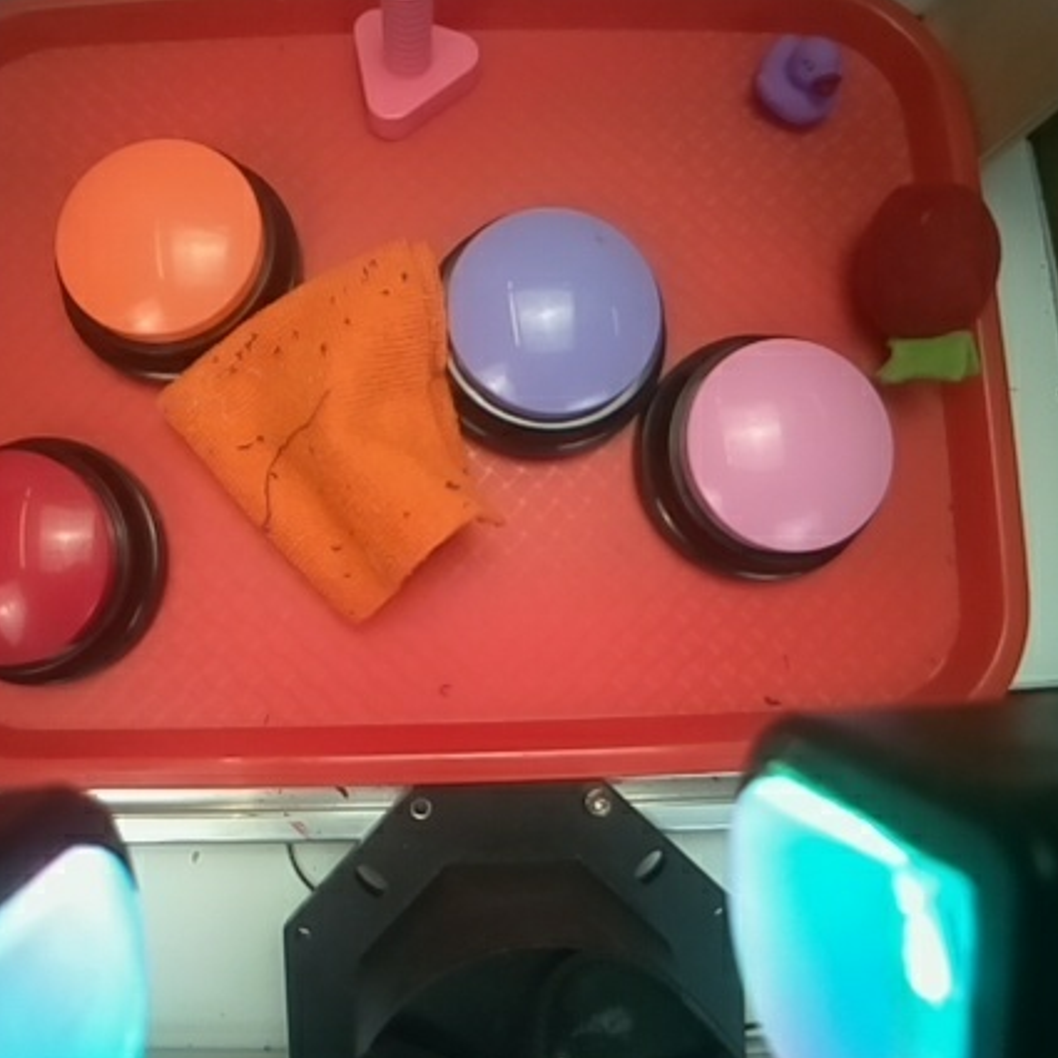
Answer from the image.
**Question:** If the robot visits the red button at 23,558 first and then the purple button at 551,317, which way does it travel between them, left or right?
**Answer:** right

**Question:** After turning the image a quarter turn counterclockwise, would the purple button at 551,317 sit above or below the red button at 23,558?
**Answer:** above

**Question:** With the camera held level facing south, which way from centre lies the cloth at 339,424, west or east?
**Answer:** east

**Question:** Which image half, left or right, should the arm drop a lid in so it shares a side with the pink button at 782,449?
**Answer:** right

